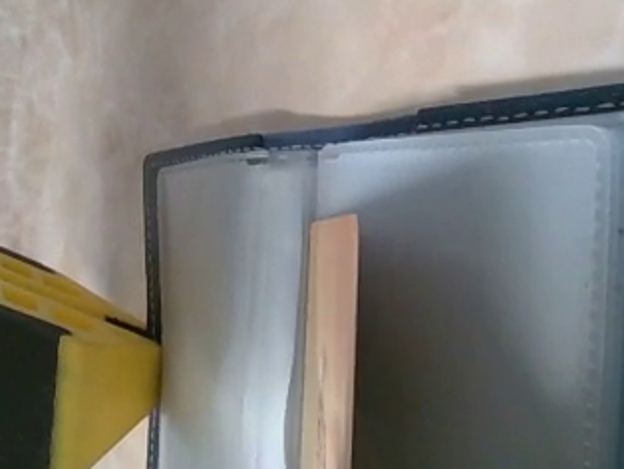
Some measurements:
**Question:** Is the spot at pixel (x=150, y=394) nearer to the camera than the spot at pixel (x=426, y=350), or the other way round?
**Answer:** The spot at pixel (x=426, y=350)

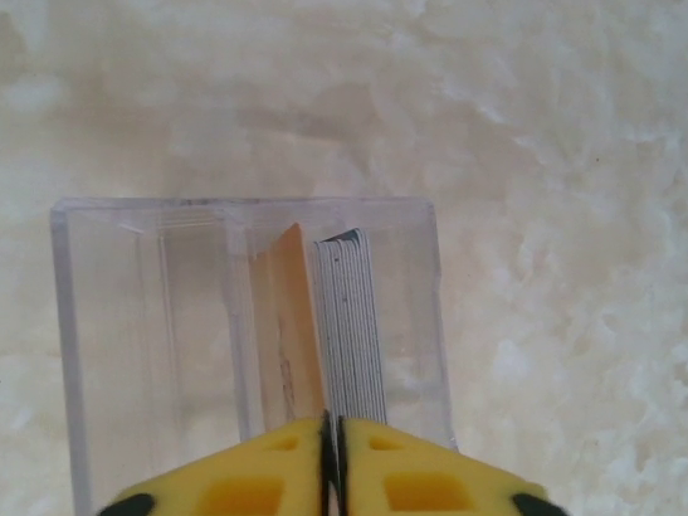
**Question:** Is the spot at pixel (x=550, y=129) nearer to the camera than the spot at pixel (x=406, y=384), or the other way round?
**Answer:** The spot at pixel (x=406, y=384)

